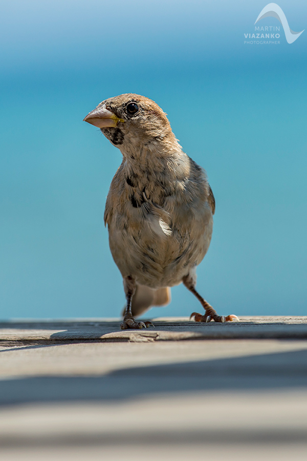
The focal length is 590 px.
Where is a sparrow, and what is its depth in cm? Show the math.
Position in the image: (153, 208)
Edges: (131, 93), (196, 320)
Apparent size = √((196 - 131)² + (320 - 93)²) = 236 px
True size ≈ 10.3 cm
Distance = focal length · true size / apparent size = 590 · 10.3 / 236 = 25.8 cm
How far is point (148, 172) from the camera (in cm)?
25.6
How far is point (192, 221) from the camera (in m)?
0.257
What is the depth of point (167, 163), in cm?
25.8
